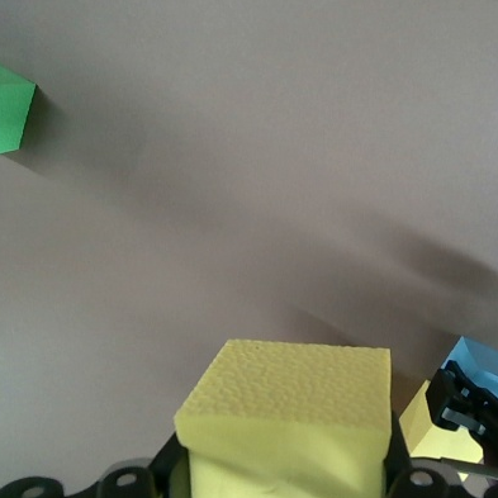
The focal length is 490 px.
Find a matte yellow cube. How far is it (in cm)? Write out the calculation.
Pixel: (287, 432)
Edge pixels: (188, 452), (387, 452)
Size in pixels = 387 - 188 = 199 px
Physical size ~ 5.3 cm
Depth = focal length * physical size / size in pixels = 490 * 5.3 / 199 = 13.1 cm
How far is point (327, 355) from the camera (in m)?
0.16
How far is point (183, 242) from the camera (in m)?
0.45
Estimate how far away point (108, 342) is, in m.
0.49
